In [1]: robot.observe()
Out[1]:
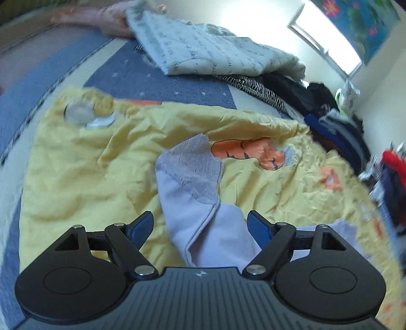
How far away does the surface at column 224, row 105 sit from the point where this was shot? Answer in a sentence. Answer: Judging by eye, the surface at column 224, row 105 is 17.8 in from the camera.
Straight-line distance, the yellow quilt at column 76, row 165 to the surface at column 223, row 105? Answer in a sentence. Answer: The vector from the yellow quilt at column 76, row 165 to the surface at column 223, row 105 has a length of 14.5 in.
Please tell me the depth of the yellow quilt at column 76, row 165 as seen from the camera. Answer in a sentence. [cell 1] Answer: From where the picture was taken, the yellow quilt at column 76, row 165 is about 6.9 in away.
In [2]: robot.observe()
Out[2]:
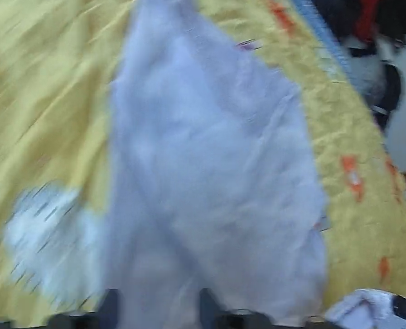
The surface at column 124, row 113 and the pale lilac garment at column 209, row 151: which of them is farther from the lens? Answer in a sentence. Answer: Depth comparison of the surface at column 124, row 113 and the pale lilac garment at column 209, row 151: the farther is the pale lilac garment at column 209, row 151.
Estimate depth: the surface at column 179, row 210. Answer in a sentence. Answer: Seen from the camera, the surface at column 179, row 210 lies at a depth of 9.6 in.
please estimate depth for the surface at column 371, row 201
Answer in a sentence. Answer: From where the picture was taken, the surface at column 371, row 201 is about 25.2 in away.
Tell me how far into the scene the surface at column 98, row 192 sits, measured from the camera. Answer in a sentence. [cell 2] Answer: The image puts the surface at column 98, row 192 at a depth of 7.9 in.
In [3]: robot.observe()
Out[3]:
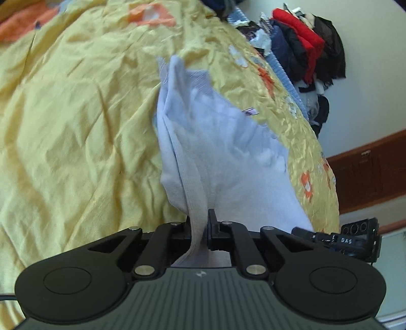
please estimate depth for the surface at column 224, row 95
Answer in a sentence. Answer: The surface at column 224, row 95 has a depth from the camera of 11.6 in.
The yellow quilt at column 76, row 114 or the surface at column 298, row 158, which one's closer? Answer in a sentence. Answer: Between the surface at column 298, row 158 and the yellow quilt at column 76, row 114, the one that comes first in depth is the yellow quilt at column 76, row 114.
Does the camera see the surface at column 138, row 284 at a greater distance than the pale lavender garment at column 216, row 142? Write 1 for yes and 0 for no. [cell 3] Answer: 0
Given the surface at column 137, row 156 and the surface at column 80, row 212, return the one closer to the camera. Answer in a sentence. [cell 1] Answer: From the camera's viewpoint, the closer of the surface at column 137, row 156 and the surface at column 80, row 212 is the surface at column 80, row 212.
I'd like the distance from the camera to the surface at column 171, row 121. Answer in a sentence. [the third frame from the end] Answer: Judging by eye, the surface at column 171, row 121 is 10.1 in from the camera.
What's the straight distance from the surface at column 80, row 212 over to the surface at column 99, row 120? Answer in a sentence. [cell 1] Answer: Measured point to point, the surface at column 80, row 212 and the surface at column 99, row 120 are 5.0 in apart.
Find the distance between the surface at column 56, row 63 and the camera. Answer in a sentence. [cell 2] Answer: The distance between the camera and the surface at column 56, row 63 comes out to 8.3 in.
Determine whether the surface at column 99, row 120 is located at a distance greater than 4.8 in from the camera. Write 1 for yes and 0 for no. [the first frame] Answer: 1
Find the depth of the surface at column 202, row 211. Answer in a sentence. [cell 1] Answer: Judging by eye, the surface at column 202, row 211 is 8.0 in from the camera.
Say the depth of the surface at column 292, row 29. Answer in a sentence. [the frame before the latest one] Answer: The camera sees the surface at column 292, row 29 at a depth of 25.0 in.
